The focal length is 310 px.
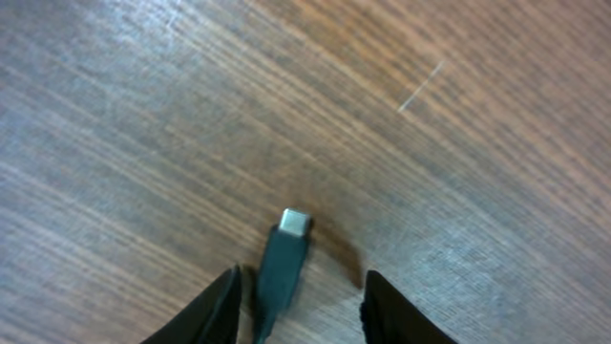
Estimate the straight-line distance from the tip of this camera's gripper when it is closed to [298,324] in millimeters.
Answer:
18

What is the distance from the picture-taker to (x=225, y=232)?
0.096 metres

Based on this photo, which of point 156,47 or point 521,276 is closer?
point 156,47

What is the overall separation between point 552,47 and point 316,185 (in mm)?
84

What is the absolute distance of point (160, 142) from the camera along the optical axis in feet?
0.294

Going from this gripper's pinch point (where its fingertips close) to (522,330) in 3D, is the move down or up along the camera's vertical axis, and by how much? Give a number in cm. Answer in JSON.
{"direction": "down", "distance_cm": 2.2}

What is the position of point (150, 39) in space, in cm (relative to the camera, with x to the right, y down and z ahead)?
(-4.2, -3.6, 8.5)

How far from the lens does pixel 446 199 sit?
99 mm

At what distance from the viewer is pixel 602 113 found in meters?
0.099

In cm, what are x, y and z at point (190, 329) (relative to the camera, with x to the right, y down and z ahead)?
(-2.2, 3.1, 6.0)

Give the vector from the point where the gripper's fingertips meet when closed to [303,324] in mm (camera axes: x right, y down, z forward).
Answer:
(0, 16, 8)

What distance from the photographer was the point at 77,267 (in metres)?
0.094

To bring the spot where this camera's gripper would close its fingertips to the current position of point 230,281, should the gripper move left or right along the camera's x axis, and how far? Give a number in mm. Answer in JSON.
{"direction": "left", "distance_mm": 19}

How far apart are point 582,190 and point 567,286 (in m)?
0.035

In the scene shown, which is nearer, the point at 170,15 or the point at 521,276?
the point at 170,15

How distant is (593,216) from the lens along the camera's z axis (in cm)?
10.5

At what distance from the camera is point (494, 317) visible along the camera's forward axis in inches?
4.27

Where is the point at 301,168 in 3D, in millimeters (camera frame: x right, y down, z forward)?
(0, -1, 94)

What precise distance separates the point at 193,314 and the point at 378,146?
2.63 inches

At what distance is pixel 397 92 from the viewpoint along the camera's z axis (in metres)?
0.093

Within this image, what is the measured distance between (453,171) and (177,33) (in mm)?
92

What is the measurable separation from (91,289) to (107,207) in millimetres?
27

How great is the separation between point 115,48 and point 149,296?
0.075 m

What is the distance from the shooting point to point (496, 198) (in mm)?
101
